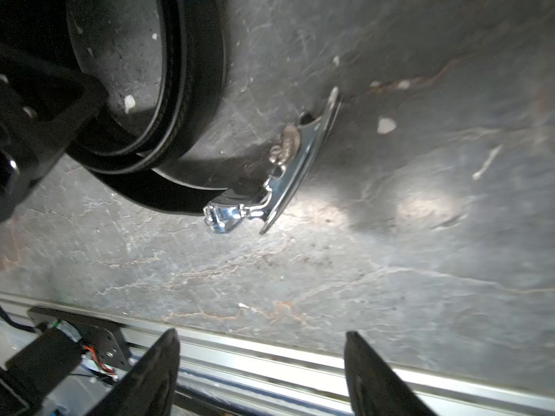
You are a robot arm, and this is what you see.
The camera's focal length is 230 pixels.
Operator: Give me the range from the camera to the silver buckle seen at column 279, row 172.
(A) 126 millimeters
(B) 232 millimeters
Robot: A
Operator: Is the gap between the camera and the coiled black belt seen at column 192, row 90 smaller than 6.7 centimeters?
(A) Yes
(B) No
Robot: B
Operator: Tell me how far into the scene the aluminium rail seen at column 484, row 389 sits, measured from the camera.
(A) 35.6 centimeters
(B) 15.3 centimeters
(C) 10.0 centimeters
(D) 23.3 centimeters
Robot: B
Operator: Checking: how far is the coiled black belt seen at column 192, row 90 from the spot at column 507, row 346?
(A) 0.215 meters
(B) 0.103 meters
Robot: A
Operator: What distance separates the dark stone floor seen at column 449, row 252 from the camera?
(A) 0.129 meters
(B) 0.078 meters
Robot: A
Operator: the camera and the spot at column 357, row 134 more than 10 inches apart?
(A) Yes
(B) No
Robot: B
